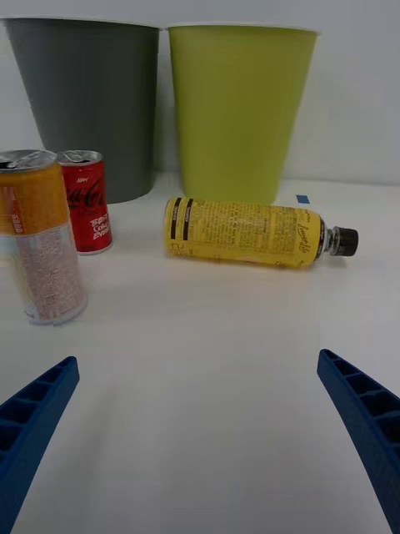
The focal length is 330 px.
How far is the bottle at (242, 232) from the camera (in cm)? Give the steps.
True size: about 20.4 cm
Edge pixels: (164, 225), (357, 244)
Size in pixels = sqrt((357 - 164)^2 + (244 - 225)^2) = 194 px
Depth = focal length * true size / size in pixels = 330 * 20.4 / 194 = 34.7 cm
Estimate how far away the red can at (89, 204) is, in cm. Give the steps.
True size: about 11.3 cm
Edge pixels: (78, 150), (99, 252)
Size in pixels = sqrt((99 - 78)^2 + (252 - 150)^2) = 104 px
Depth = focal length * true size / size in pixels = 330 * 11.3 / 104 = 35.9 cm
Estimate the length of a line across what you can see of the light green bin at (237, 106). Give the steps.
True size: about 16.7 cm
Edge pixels: (177, 108), (295, 117)
Size in pixels = sqrt((295 - 177)^2 + (117 - 108)^2) = 118 px
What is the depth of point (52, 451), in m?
0.190
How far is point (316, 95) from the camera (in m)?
0.552
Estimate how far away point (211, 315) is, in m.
0.296
